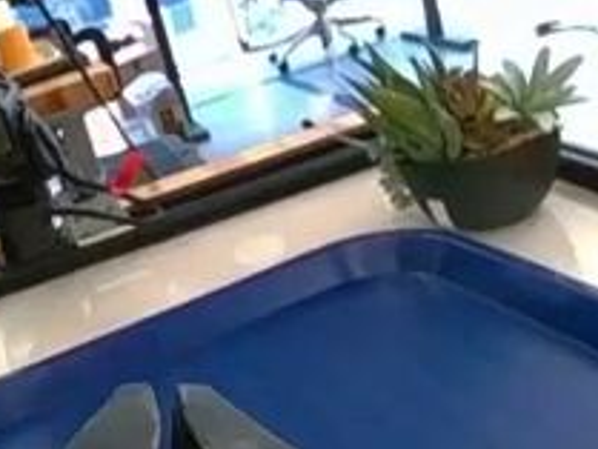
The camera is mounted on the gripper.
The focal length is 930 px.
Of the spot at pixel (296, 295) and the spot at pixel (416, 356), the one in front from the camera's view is the spot at pixel (416, 356).
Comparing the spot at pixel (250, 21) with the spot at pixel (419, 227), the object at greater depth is the spot at pixel (250, 21).
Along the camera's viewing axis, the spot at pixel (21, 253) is 73 cm out.
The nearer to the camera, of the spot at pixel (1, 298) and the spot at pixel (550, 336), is the spot at pixel (550, 336).
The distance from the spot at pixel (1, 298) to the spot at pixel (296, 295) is 27 cm.
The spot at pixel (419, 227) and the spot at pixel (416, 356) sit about 17 cm from each other.
